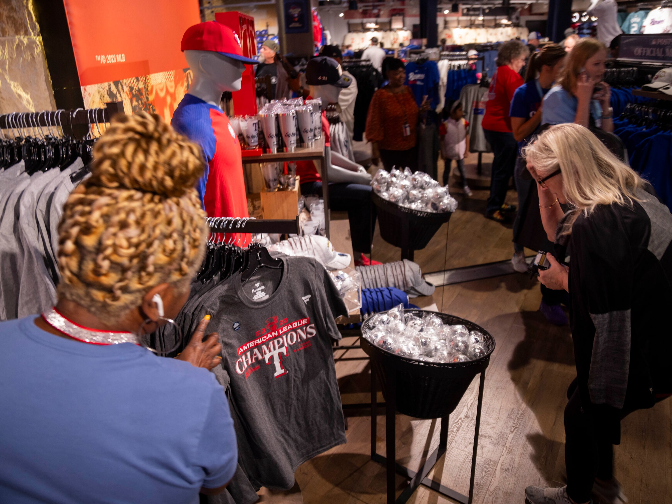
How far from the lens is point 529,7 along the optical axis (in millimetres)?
19598

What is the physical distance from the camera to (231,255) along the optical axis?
1563mm

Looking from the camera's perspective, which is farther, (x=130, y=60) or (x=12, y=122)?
(x=130, y=60)

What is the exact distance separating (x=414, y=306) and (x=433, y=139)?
2910 mm

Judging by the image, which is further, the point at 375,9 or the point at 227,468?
the point at 375,9

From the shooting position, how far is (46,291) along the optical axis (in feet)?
4.89

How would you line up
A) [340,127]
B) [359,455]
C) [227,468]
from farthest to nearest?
[340,127] > [359,455] > [227,468]

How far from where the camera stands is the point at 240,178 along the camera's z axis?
7.51 feet

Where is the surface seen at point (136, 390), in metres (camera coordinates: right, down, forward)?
(-0.34, 0.24, 0.79)

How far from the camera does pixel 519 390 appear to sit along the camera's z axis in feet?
9.71

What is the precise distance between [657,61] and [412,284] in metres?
3.18

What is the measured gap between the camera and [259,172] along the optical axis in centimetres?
330

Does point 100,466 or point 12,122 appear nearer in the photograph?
point 100,466

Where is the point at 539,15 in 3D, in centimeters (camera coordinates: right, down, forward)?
(848, -982, 1925)

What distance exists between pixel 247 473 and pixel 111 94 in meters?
1.95

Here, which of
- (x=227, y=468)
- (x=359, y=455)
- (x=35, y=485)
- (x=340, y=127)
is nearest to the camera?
(x=35, y=485)

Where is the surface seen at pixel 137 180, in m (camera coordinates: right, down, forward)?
(-0.35, -0.13, 0.82)

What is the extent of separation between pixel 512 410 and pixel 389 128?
326cm

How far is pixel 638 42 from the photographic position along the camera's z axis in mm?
4321

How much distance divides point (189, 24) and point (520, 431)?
3889 millimetres

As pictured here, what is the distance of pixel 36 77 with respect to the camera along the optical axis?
2.01 m

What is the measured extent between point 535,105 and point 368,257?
202 centimetres

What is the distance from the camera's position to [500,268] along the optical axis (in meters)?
4.51
